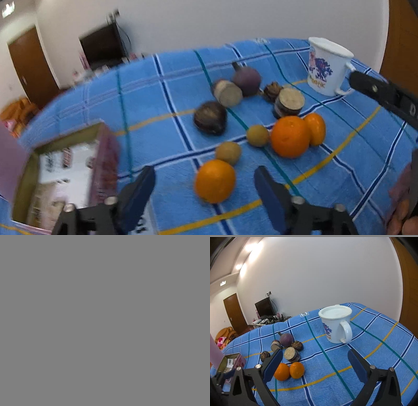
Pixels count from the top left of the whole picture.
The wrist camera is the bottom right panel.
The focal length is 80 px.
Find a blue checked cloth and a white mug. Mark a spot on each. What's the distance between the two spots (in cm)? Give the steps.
Blue checked cloth: at (372, 335), depth ≈ 19.9 cm
White mug: at (334, 326), depth ≈ 20.8 cm
Gap in the image plane ≈ 12.8 cm
Depth gap = 20.8 - 19.9 = 0.9 cm
Distance = √(gap in the image plane² + depth gap²) = √(12.8² + 0.9²) = 12.8 cm
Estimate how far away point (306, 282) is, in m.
1.118
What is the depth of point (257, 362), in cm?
21.7
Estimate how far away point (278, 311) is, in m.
1.679
